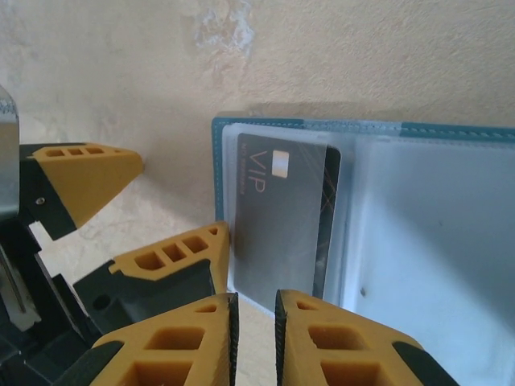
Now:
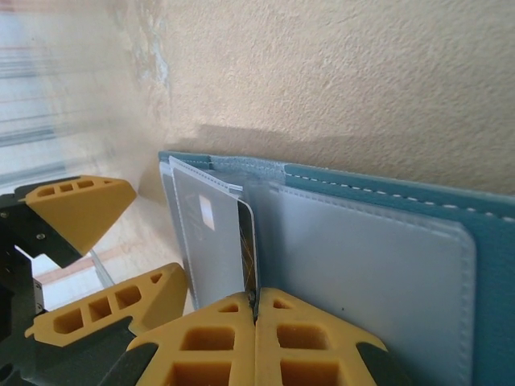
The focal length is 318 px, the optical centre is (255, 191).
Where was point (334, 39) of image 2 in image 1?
[469, 21]
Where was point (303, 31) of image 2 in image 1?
[440, 14]
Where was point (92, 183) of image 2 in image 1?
[101, 151]
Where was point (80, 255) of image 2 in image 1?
[75, 227]
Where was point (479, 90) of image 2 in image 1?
out of view
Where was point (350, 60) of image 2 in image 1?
[480, 36]
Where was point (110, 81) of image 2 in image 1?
[141, 45]
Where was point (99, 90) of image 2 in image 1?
[112, 54]
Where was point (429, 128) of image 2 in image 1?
out of view
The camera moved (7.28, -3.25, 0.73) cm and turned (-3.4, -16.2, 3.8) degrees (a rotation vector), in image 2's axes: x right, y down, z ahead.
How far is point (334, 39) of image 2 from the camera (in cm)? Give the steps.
Match in image 1: (469, 21)
Lens distortion: small
Corrected for the turn = (469, 21) rotated by (3.4, 16.2, -3.8) degrees = (632, -82)
Parallax in x = 632 − 334 = 298 px
Pixels from centre = 632 − 255 = 377 px
Depth = (focal length × move right − pixels from centre × move ahead) / parallax = (318 × 7.28 − 377 × 0.73) / 298 = (2315.04 − 275.21) / 298 = 2039.83 / 298 = 6.8 cm
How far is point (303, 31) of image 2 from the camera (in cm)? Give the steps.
Match in image 1: (440, 14)
Lens distortion: small
Corrected for the turn = (440, 14) rotated by (3.4, 16.2, -3.8) degrees = (583, -80)
Parallax in x = 583 − 303 = 280 px
Pixels from centre = 583 − 255 = 328 px
Depth = (focal length × move right − pixels from centre × move ahead) / parallax = (318 × 7.28 − 328 × 0.73) / 280 = (2315.04 − 239.44) / 280 = 2075.6 / 280 = 7.4 cm
